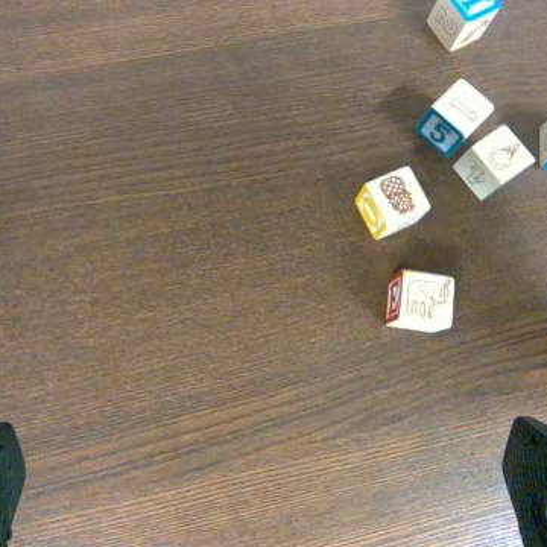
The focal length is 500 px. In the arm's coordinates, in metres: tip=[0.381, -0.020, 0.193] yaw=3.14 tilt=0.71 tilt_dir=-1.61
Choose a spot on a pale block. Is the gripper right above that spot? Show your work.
Pale block: at (392, 199)
Where the gripper would land: (254, 417)
Error right in the image ~ 0.080 m
Error up in the image ~ 0.125 m
Image right, in the arm's axes = (cos(yaw), sin(yaw)) = (cos(3.14), sin(3.14)) = (-1.000, 0.002)
Image up, in the arm's axes = (-sin(yaw), cos(yaw)) = (-0.002, -1.000)
Move = error right * image right + error up * image up = 0.080 * (-1.000, 0.002) + 0.125 * (-0.002, -1.000) = (-0.080, -0.125) m
Target = tip + move = (0.381, -0.020) + (-0.080, -0.125) = (0.301, -0.145) m
Length of the move = sqrt((-0.080)**2 + (-0.125)**2) = 0.148 m
Lined up (within 0.02 m)? 0.148 >= 0.02, so no
